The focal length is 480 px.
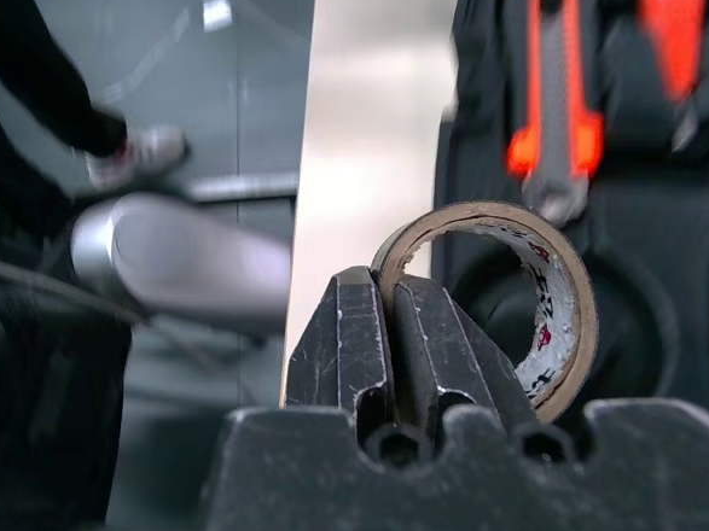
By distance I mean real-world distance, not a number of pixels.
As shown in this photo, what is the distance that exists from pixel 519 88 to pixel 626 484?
0.151 metres

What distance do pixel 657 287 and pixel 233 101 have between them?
4.054ft

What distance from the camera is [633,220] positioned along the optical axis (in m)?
0.138

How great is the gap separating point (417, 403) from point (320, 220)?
5.05 inches

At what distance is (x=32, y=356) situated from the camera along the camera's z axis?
299mm

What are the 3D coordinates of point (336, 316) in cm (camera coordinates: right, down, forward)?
(-0.3, 0.8, 7.3)

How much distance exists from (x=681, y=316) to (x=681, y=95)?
0.253ft

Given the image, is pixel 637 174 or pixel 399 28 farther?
pixel 399 28

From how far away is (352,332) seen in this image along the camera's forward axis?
0.225 feet

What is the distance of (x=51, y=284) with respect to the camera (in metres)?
0.325

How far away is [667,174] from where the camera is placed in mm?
148

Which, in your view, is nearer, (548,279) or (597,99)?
(548,279)

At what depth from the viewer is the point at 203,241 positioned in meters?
0.358

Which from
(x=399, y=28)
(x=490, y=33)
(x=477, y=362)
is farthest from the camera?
(x=399, y=28)

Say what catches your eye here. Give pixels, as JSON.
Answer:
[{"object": "small dark tape roll", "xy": [535, 301]}]

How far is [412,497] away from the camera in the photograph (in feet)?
0.138

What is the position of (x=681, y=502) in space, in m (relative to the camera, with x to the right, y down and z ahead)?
(0.029, 0.021, 0.042)

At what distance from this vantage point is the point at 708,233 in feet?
0.432
